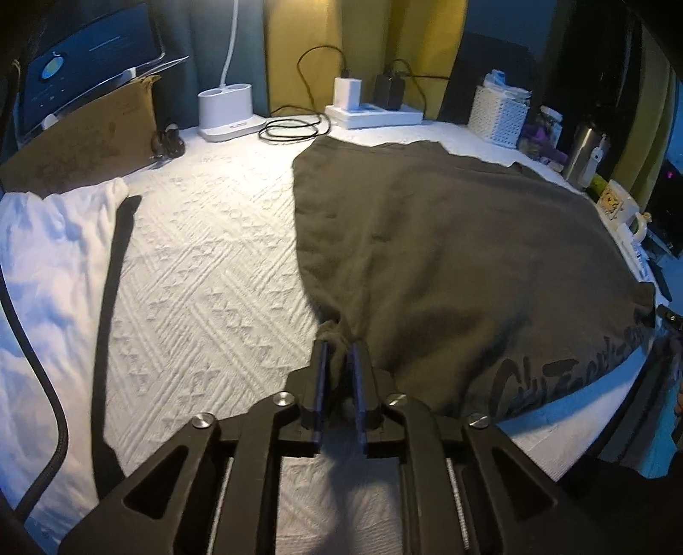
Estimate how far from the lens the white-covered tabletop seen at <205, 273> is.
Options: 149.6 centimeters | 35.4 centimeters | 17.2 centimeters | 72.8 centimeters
17.2 centimeters
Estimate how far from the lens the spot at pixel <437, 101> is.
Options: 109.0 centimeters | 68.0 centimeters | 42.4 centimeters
42.4 centimeters
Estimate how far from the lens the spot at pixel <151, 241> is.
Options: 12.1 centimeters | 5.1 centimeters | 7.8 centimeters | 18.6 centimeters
18.6 centimeters
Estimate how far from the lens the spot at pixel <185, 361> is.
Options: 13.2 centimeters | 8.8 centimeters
13.2 centimeters
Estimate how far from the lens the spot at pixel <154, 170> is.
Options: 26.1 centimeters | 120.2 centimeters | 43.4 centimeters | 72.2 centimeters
26.1 centimeters
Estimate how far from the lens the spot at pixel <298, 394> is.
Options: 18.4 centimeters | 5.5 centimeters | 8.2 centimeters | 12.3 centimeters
8.2 centimeters
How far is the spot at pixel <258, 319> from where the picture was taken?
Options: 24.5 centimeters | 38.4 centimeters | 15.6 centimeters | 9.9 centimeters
15.6 centimeters
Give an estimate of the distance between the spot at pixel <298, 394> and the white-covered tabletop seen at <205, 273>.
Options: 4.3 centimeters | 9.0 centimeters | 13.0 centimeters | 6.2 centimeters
13.0 centimeters
